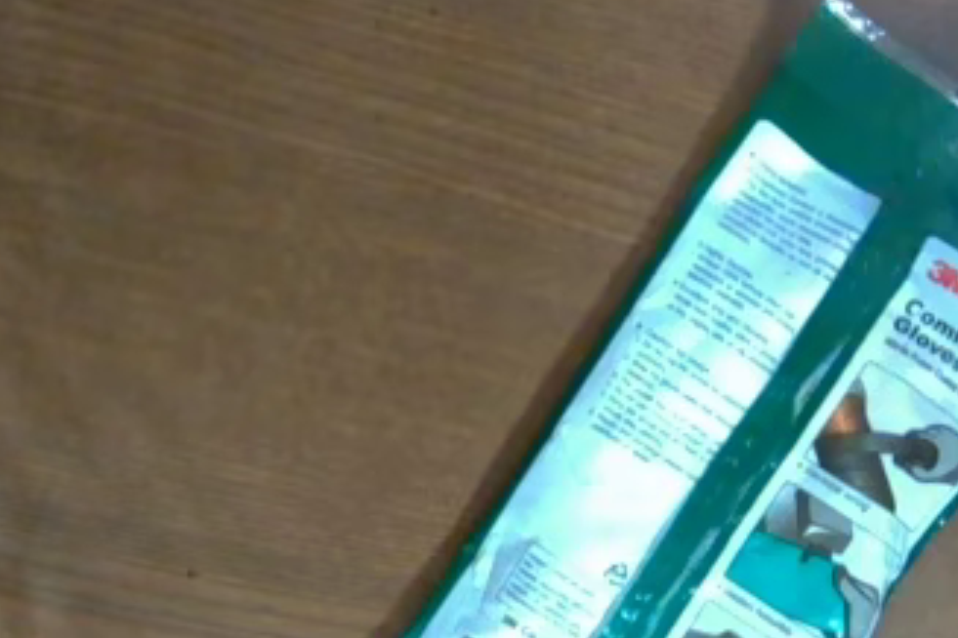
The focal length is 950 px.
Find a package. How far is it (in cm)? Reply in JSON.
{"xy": [889, 273], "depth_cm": 32.0}
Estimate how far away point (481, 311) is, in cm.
32.6
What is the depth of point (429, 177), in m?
0.323
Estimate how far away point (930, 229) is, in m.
0.321
